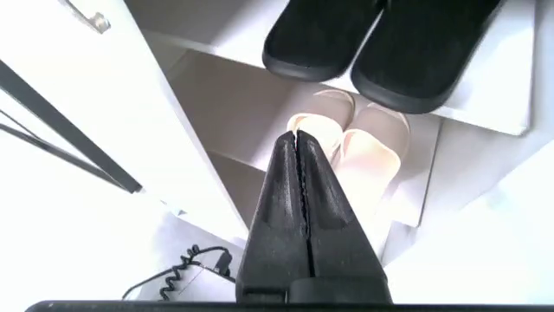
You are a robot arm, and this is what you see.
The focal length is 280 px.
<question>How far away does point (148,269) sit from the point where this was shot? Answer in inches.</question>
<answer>Approximately 29.6 inches.</answer>
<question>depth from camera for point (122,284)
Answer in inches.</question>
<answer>Approximately 29.4 inches.</answer>
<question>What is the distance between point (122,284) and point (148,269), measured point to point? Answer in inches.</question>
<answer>Approximately 3.1 inches.</answer>
